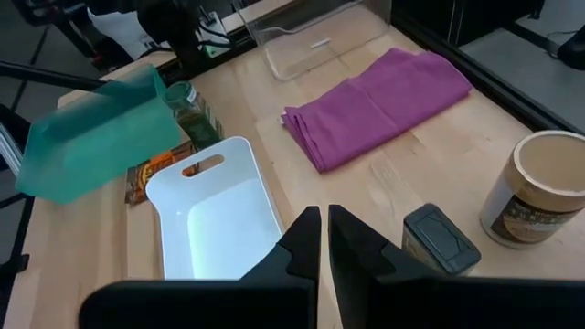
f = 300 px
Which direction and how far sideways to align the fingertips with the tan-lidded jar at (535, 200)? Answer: right: 0.169 meters
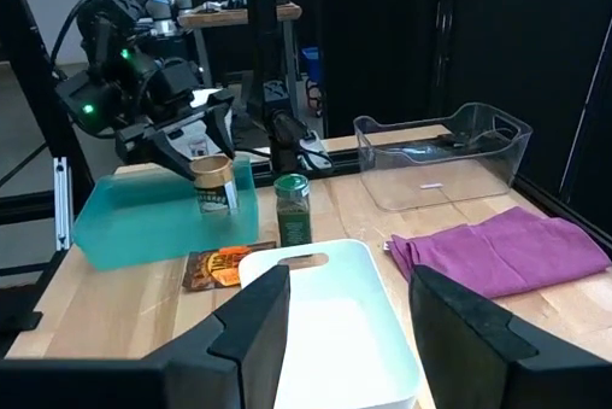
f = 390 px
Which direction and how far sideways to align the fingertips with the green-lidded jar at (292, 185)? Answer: left: 0.035 meters
